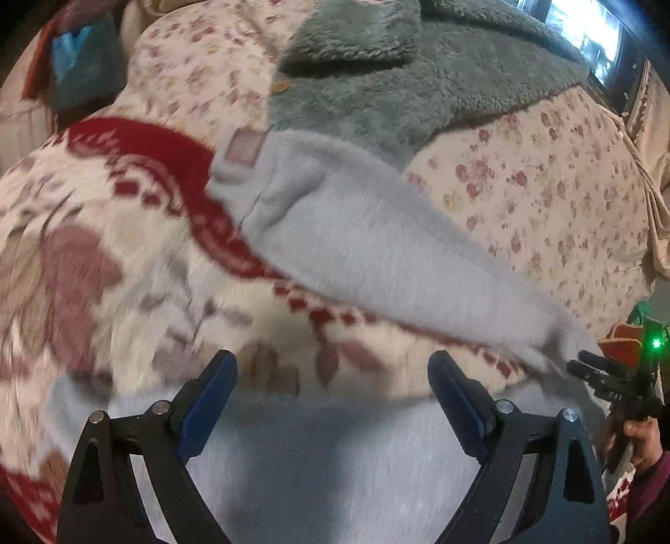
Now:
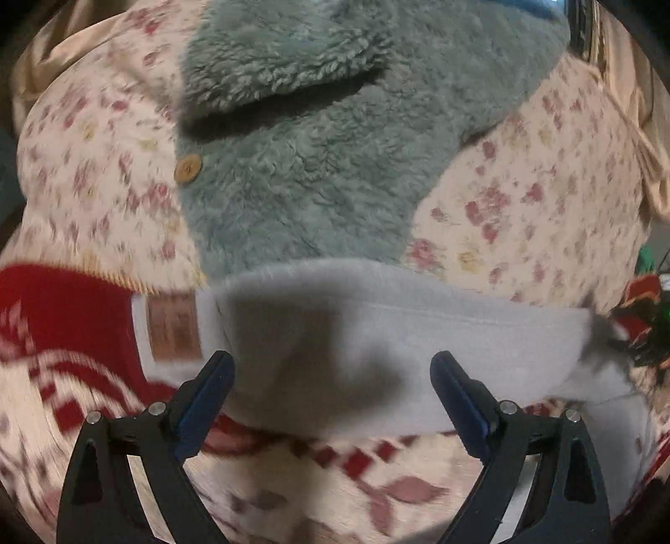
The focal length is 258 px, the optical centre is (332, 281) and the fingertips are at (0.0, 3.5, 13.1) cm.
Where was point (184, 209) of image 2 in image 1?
[269, 107]
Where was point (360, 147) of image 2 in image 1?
[383, 96]
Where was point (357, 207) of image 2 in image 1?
[374, 125]
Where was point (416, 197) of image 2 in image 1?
[411, 133]
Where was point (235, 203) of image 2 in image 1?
[303, 111]
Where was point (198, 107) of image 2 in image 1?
[299, 54]
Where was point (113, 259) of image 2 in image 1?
[201, 129]
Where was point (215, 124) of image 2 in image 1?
[303, 70]
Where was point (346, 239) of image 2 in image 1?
[363, 140]
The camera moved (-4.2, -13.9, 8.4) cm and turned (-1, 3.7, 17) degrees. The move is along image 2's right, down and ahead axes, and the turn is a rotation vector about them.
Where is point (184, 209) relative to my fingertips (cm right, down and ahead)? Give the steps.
In image 1: (269, 107)
Lens distortion: too large to triangulate
Depth by eye ≈ 18.2 cm
Right of the camera ≈ -12.3 cm
Down from the camera ≈ -5.9 cm
From the fingertips = (right, down, depth) − fingertips = (-12.3, -5.9, 18.2) − (0.0, 3.5, 13.1) = (-12.3, -9.4, 5.1) cm
Is that point where the fingertips would close? no
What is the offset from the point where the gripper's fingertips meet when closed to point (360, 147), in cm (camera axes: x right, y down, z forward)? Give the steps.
In image 1: (383, 96)
Lens distortion: too large to triangulate
Depth by eye ≈ 16.0 cm
Right of the camera ≈ 1.9 cm
Down from the camera ≈ -9.2 cm
From the fingertips = (right, down, depth) − fingertips = (1.9, -9.2, 16.0) − (0.0, 3.5, 13.1) = (1.9, -12.7, 2.9) cm
Is that point where the fingertips would close? no
